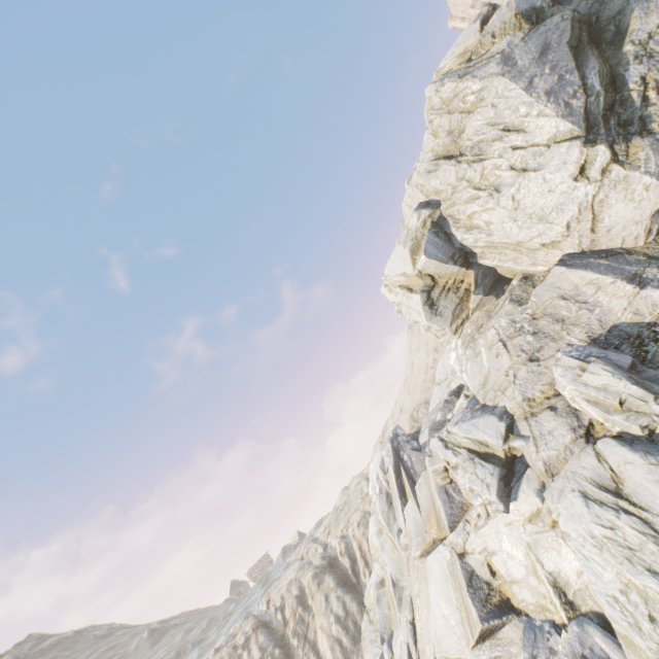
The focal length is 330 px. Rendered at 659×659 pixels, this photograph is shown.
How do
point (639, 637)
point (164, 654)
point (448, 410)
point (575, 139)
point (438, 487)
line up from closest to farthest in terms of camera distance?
1. point (639, 637)
2. point (575, 139)
3. point (438, 487)
4. point (448, 410)
5. point (164, 654)

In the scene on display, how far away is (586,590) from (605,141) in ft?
58.1

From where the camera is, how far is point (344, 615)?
24.7 m

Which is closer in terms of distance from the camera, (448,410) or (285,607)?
(448,410)

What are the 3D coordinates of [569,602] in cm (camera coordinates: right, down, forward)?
(857, 975, 1175)

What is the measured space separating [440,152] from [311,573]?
127ft

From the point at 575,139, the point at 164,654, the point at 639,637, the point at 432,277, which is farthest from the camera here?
the point at 164,654

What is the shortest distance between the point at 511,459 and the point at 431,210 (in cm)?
1613

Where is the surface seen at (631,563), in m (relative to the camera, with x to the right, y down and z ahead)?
(8.81, 6.83, 9.61)

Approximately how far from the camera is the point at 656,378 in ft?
39.0

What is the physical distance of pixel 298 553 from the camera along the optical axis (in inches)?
1818

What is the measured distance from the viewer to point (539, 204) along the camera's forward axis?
16875 mm

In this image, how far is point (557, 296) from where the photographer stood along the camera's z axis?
16.6 m

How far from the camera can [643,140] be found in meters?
13.8

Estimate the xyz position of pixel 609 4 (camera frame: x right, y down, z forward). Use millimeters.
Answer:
(13734, -15960, 16188)

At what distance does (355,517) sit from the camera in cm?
3634

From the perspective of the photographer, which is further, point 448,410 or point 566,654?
point 448,410

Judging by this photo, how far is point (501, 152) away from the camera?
58.0ft

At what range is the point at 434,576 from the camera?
55.9ft

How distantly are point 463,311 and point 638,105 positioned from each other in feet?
42.8

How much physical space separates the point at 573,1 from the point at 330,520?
53.5 meters

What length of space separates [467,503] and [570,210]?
15.6 m

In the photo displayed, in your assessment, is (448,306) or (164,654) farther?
(164,654)
